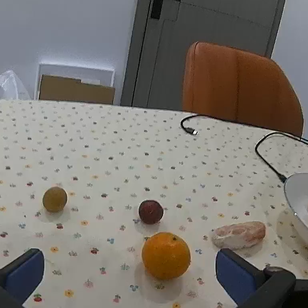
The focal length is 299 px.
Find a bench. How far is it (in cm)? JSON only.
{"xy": [95, 155], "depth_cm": 41.9}
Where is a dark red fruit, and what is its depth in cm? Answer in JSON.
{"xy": [150, 212], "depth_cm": 30.7}
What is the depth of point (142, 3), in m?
1.48
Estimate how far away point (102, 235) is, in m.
0.29
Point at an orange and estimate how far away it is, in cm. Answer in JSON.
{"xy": [165, 255], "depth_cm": 23.9}
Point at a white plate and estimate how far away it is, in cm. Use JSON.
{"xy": [306, 191], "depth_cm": 39.0}
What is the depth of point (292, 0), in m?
1.35
